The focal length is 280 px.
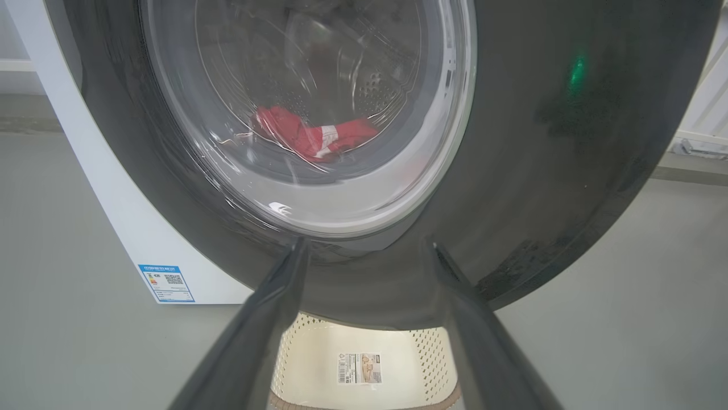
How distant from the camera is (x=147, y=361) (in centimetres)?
45.6

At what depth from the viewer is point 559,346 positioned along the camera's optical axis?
1.821 feet

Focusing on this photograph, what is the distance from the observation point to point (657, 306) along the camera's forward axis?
65.9 centimetres

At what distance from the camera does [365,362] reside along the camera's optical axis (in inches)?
19.12

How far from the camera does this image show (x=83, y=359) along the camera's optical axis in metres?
0.444

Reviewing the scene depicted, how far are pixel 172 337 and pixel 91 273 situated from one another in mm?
274

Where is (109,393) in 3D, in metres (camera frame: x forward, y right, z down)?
(0.411, -0.404, 0.309)

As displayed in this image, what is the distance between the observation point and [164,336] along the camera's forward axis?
49.3 centimetres

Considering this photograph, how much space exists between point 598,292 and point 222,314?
0.892 m

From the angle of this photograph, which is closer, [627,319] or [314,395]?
[314,395]

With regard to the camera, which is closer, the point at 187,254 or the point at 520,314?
the point at 187,254

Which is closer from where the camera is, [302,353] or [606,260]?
[302,353]

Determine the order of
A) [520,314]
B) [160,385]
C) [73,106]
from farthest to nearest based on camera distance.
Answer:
[520,314]
[160,385]
[73,106]

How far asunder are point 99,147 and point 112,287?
0.394 metres

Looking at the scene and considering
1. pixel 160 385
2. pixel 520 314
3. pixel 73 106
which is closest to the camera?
pixel 73 106

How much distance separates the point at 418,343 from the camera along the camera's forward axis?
509 millimetres

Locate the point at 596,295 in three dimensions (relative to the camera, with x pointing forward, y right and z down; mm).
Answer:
(674, 590, 242)

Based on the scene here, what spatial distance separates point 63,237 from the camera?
643 mm

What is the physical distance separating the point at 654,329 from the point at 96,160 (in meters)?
1.118

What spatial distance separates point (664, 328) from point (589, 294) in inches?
6.74

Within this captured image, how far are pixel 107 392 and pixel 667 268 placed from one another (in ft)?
4.458

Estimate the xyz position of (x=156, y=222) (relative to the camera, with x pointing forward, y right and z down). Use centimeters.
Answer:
(40.2, -30.7, 3.5)

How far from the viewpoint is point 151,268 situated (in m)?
0.463
